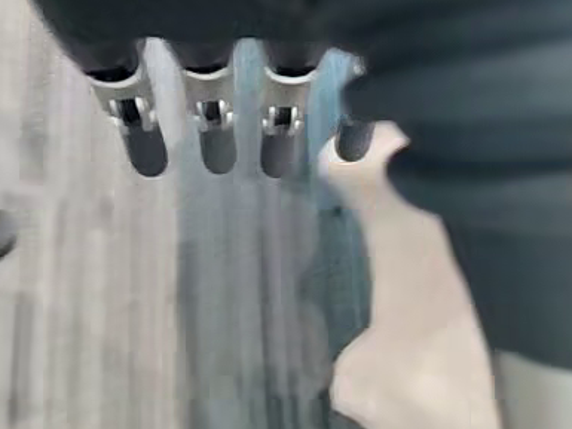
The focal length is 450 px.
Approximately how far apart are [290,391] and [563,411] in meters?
0.587

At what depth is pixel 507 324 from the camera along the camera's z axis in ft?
0.251

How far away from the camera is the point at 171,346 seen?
21.75 inches

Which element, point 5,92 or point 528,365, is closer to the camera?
point 528,365

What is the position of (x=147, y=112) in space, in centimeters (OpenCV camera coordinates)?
(-4.4, -3.3, 13.8)

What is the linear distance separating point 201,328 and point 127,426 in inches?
5.42

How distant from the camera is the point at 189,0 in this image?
0.078 meters

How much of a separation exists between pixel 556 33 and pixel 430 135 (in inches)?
0.74

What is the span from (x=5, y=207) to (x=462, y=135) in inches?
21.20

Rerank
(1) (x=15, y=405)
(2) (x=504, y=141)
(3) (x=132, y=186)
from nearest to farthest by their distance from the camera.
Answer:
(2) (x=504, y=141)
(1) (x=15, y=405)
(3) (x=132, y=186)

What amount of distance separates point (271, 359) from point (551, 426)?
0.565 meters

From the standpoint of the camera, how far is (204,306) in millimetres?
581

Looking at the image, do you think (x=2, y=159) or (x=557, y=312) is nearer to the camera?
(x=557, y=312)

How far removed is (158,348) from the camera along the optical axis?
54.5cm

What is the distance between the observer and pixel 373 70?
0.223 ft

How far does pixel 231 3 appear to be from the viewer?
78 mm

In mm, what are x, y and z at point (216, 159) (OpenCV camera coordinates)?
(-29, -23, 184)

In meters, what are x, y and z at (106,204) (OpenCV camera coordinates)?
(-0.223, -0.013, 0.539)

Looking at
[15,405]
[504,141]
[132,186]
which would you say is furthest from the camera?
[132,186]

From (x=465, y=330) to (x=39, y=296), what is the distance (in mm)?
431

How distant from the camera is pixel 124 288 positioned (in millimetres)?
534

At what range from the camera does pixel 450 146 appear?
6.5cm

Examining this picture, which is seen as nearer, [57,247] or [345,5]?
[345,5]
